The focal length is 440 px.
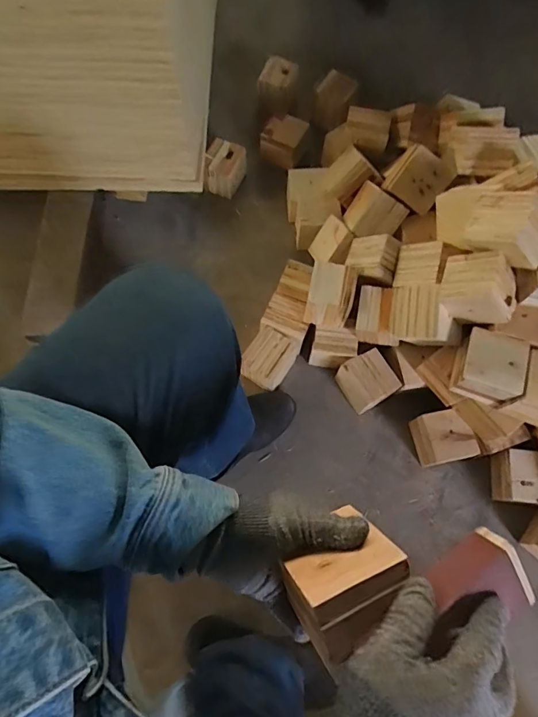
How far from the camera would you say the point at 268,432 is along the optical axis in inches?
35.13

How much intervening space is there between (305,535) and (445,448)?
0.56 m

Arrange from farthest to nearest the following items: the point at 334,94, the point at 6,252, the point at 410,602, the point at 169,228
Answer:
the point at 334,94
the point at 169,228
the point at 6,252
the point at 410,602

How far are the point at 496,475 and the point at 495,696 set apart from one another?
621 mm

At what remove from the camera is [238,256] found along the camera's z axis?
3.755ft

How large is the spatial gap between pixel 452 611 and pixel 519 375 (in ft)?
1.63

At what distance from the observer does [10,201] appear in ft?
3.36

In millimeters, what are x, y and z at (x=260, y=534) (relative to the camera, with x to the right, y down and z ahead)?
(-7, 152, 380)

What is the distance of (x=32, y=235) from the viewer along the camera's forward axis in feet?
3.33

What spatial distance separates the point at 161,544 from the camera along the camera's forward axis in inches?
14.07

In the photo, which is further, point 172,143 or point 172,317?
point 172,143

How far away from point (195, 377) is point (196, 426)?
0.09 meters

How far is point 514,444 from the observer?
84.7 centimetres

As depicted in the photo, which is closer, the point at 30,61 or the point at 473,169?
the point at 30,61

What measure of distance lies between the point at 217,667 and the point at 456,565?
1.499 ft

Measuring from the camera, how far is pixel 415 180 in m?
0.91

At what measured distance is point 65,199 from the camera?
1037 millimetres

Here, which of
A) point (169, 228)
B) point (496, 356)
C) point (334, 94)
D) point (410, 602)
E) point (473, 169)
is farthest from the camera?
point (334, 94)

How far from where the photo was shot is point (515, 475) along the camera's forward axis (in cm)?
83.1

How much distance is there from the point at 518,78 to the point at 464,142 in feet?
3.68

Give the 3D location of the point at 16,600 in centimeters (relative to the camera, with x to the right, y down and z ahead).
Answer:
(-13.3, 12.7, 23.1)

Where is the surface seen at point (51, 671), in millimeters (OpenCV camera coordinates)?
(-108, 155, 217)
